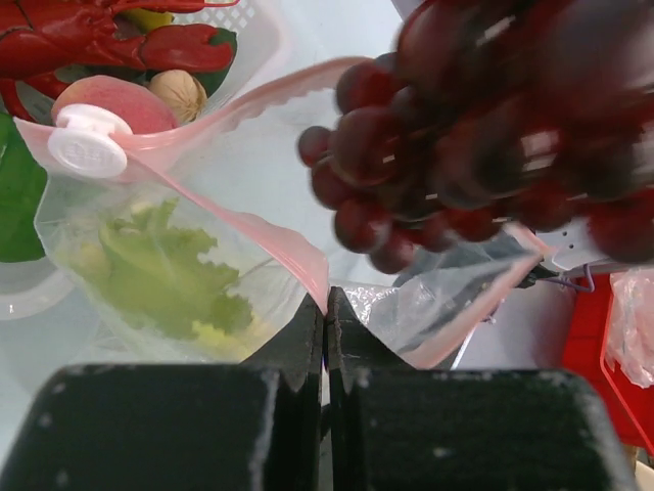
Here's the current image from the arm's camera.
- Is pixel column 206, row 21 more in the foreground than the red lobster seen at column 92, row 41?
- no
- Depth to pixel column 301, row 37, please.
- 53.7 cm
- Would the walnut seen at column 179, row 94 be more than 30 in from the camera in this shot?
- no
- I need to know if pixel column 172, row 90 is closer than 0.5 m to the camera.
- yes
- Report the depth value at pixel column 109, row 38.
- 31.2 cm
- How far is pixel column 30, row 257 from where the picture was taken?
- 25.9 cm
